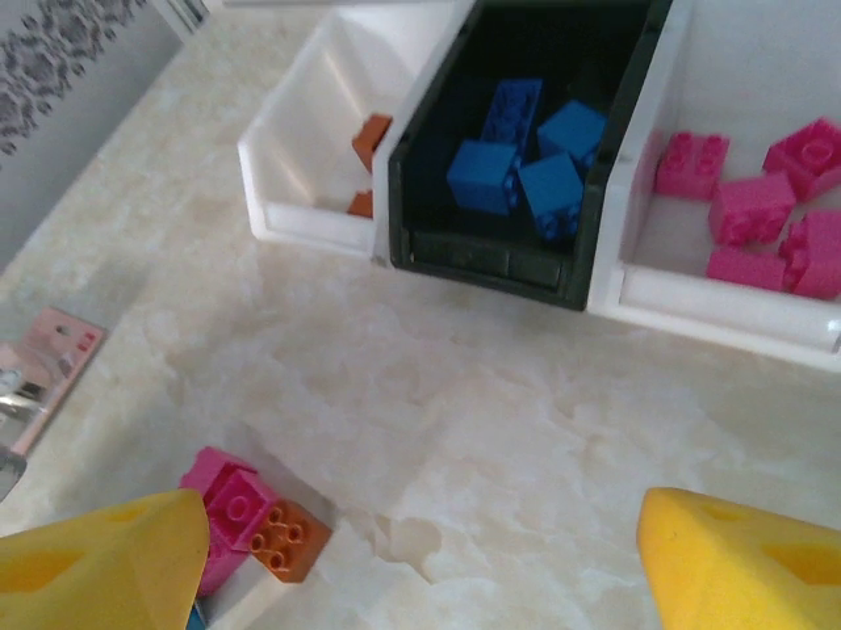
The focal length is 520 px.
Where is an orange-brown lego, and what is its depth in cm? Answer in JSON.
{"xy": [291, 538], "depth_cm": 27.3}
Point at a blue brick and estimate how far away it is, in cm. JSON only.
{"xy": [482, 169], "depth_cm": 32.3}
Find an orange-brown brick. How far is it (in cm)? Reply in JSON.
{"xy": [360, 210], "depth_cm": 34.5}
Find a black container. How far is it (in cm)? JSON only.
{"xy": [588, 49], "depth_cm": 32.2}
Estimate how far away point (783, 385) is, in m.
0.25
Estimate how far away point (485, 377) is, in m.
0.30
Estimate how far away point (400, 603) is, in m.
0.26
